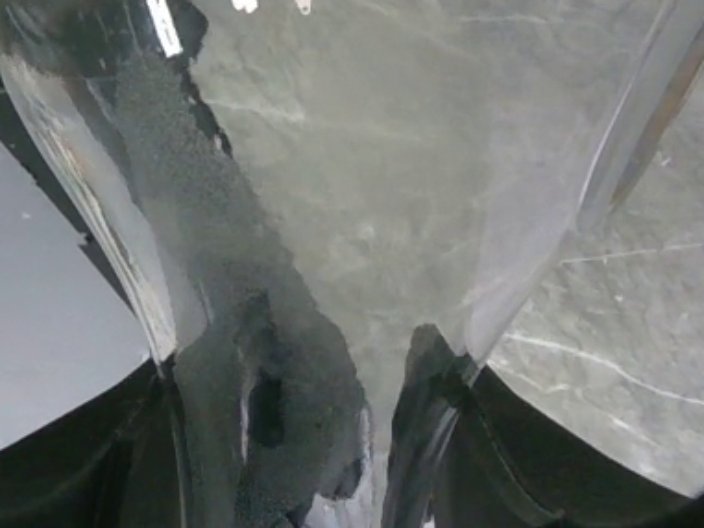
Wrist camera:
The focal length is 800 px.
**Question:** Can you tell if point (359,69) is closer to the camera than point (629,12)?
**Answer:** No

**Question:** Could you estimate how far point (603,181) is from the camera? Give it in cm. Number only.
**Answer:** 24.4

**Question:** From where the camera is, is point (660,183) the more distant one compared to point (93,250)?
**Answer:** No

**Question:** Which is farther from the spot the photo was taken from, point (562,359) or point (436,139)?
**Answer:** point (562,359)

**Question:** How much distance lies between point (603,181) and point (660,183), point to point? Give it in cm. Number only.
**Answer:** 1.7

